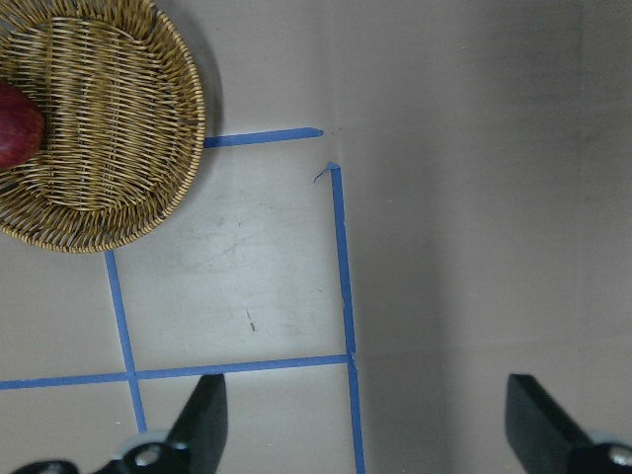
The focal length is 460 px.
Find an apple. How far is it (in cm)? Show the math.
Position in the image: (21, 116)
Edges: (22, 92), (22, 163)
Apparent size = 163 - 92 = 71 px
Actual size: about 6.1 cm
Distance from the camera = focal length * actual size / apparent size = 460 * 6.1 / 71 = 39.5 cm
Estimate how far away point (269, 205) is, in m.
0.46
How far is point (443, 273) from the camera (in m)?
0.47
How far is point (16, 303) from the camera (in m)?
0.48
